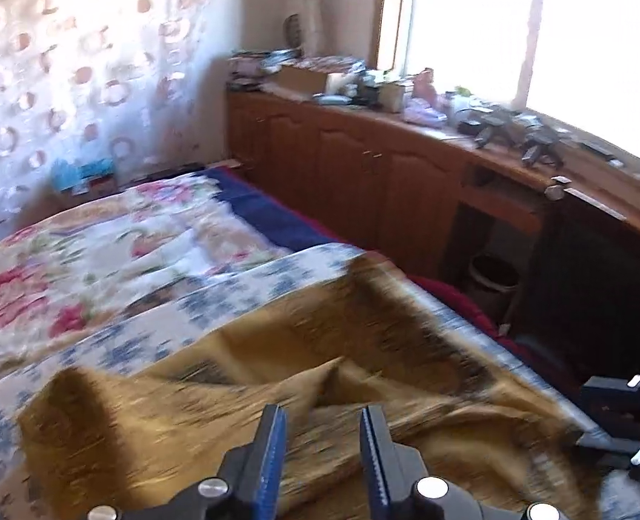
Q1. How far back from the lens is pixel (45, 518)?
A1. 15.1 cm.

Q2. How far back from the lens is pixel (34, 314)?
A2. 68.3 cm.

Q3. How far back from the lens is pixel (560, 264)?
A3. 67.8 cm.

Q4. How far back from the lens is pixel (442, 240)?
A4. 132.0 cm.

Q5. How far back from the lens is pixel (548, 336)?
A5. 78.1 cm.

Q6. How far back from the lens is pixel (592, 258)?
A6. 61.1 cm.

